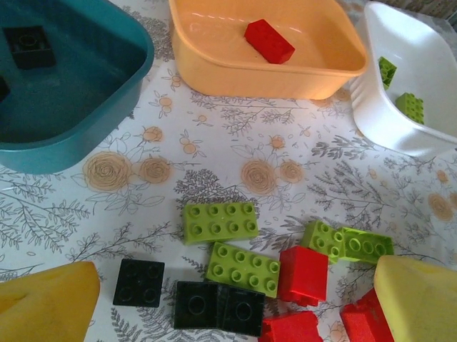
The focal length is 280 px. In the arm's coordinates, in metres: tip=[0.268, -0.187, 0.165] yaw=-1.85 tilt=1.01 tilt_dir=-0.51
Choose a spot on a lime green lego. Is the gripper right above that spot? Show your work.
Lime green lego: at (408, 103)
Where the gripper would land: (176, 302)
Gap right in the image: about 0.314 m
Gap up in the image: about 0.270 m
Image right, in the arm's axes = (cos(yaw), sin(yaw)) = (cos(-1.85), sin(-1.85)) = (-0.276, -0.961)
Image up, in the arm's axes = (-sin(yaw), cos(yaw)) = (0.961, -0.276)
Move = gap right * image right + gap up * image up = 0.314 * (-0.276, -0.961) + 0.270 * (0.961, -0.276) = (0.173, -0.376) m
Goal = tip + move = (0.268, -0.187) + (0.173, -0.376) = (0.441, -0.563) m
Distance to move = sqrt(0.173^2 + (-0.376)^2) = 0.414 m
Lined up (within 0.02 m)? 0.414 >= 0.02, so no
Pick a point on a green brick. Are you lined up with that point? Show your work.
Green brick: at (235, 266)
Where the gripper would land: (176, 302)
Gap right in the image: about 0.050 m
Gap up in the image: about 0.029 m
Image right, in the arm's axes = (cos(yaw), sin(yaw)) = (cos(-1.85), sin(-1.85)) = (-0.276, -0.961)
Image up, in the arm's axes = (-sin(yaw), cos(yaw)) = (0.961, -0.276)
Move = gap right * image right + gap up * image up = 0.050 * (-0.276, -0.961) + 0.029 * (0.961, -0.276) = (0.014, -0.056) m
Goal = tip + move = (0.268, -0.187) + (0.014, -0.056) = (0.282, -0.243) m
Distance to move = sqrt(0.014^2 + (-0.056)^2) = 0.058 m
Lined up (within 0.02 m)? 0.058 >= 0.02, so no
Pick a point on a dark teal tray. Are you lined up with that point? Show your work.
Dark teal tray: at (61, 108)
Where the gripper would land: (176, 302)
Gap right in the image: about -0.120 m
Gap up in the image: about 0.161 m
Image right, in the arm's axes = (cos(yaw), sin(yaw)) = (cos(-1.85), sin(-1.85)) = (-0.276, -0.961)
Image up, in the arm's axes = (-sin(yaw), cos(yaw)) = (0.961, -0.276)
Move = gap right * image right + gap up * image up = -0.120 * (-0.276, -0.961) + 0.161 * (0.961, -0.276) = (0.188, 0.071) m
Goal = tip + move = (0.268, -0.187) + (0.188, 0.071) = (0.456, -0.116) m
Distance to move = sqrt(0.188^2 + 0.071^2) = 0.201 m
Lined up (within 0.02 m)? 0.201 >= 0.02, so no
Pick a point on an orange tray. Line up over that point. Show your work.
Orange tray: at (218, 63)
Where the gripper would land: (176, 302)
Gap right in the image: about 0.013 m
Gap up in the image: about 0.200 m
Image right, in the arm's axes = (cos(yaw), sin(yaw)) = (cos(-1.85), sin(-1.85)) = (-0.276, -0.961)
Image up, in the arm's axes = (-sin(yaw), cos(yaw)) = (0.961, -0.276)
Move = gap right * image right + gap up * image up = 0.013 * (-0.276, -0.961) + 0.200 * (0.961, -0.276) = (0.189, -0.068) m
Goal = tip + move = (0.268, -0.187) + (0.189, -0.068) = (0.457, -0.255) m
Distance to move = sqrt(0.189^2 + (-0.068)^2) = 0.201 m
Lined up to begin with (within 0.02 m)? 0.201 >= 0.02, so no
